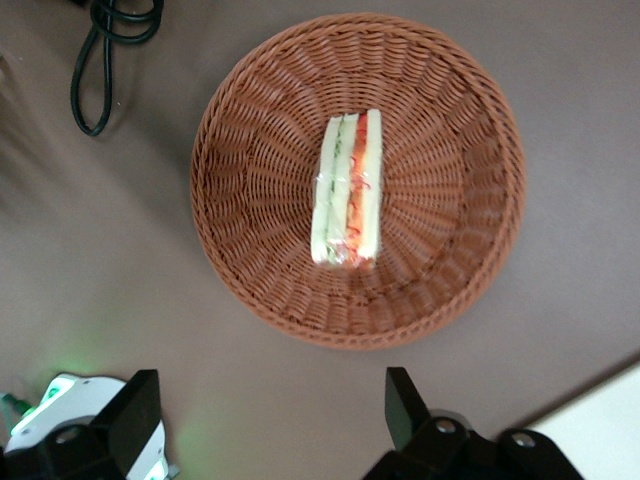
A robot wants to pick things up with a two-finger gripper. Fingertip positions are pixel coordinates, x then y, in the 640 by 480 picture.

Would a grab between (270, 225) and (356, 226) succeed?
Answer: No

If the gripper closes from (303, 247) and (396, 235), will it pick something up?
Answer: Yes

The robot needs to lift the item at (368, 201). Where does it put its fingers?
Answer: [[302, 214], [391, 211]]

